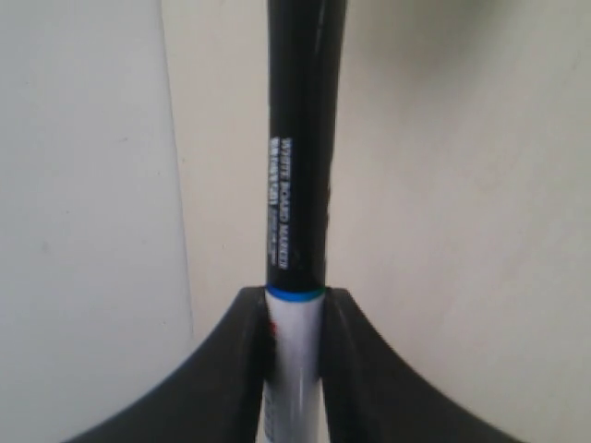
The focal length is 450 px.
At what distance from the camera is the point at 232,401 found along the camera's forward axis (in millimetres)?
68

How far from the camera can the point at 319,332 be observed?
4.15 inches

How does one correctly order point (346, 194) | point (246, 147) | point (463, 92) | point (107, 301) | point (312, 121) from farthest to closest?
1. point (107, 301)
2. point (246, 147)
3. point (346, 194)
4. point (463, 92)
5. point (312, 121)

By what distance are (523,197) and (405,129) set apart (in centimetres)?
5.4

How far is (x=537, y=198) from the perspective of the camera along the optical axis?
0.16 metres

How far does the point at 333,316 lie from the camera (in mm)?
99

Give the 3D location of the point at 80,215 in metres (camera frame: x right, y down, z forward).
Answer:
(-0.179, 0.012, 0.384)

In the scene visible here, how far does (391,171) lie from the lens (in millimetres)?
205

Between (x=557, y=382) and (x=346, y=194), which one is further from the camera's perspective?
(x=346, y=194)

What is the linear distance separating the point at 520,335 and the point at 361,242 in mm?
86

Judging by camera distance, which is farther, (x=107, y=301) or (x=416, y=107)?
(x=107, y=301)

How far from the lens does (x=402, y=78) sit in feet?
0.60

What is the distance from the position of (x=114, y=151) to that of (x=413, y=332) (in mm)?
278

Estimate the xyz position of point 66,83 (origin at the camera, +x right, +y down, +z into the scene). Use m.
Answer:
(-0.165, -0.086, 0.334)

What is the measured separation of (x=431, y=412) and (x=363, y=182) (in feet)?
0.53

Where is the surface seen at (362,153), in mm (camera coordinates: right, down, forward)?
(33, -23, 216)

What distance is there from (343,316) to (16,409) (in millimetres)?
458

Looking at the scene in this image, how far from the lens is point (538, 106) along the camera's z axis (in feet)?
0.47

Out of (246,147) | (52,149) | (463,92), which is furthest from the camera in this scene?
(52,149)

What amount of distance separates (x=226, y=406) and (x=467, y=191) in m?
0.14

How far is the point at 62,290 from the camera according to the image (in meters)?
0.40

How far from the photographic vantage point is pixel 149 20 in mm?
353

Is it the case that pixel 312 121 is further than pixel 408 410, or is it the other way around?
pixel 312 121
